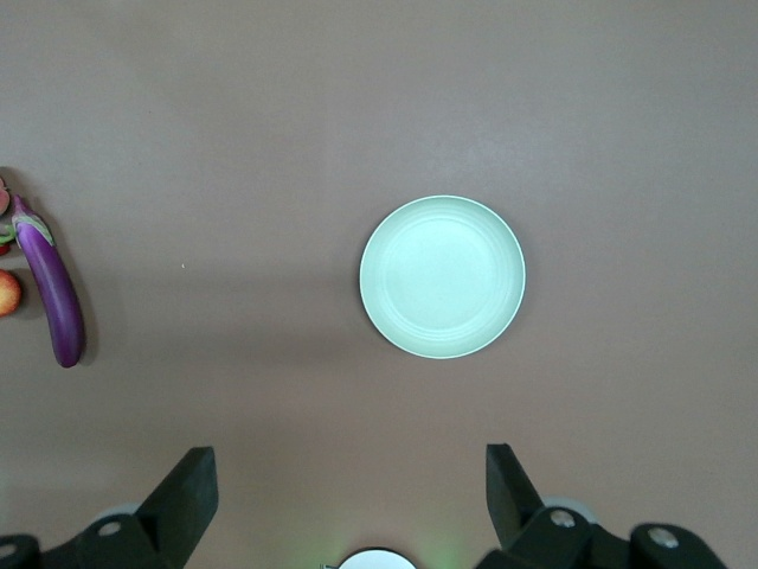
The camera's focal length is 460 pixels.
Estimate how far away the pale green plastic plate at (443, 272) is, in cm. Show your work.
True span ≈ 22.3 cm
Edge pixels: (360, 277), (525, 277)
Span in the image = 525 - 360 = 165 px
Distance from the camera = focal length × true span / span in the image = 460 × 22.3 / 165 = 62.2 cm
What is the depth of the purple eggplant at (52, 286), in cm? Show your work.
True span ≈ 23.2 cm
Edge pixels: (26, 205), (77, 361)
Span in the image = √((77 - 26)² + (361 - 205)²) = 164 px
Distance from the camera = focal length × true span / span in the image = 460 × 23.2 / 164 = 65.1 cm
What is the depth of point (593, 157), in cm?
60.5
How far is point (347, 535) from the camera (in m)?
0.719
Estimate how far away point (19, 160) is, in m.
0.645
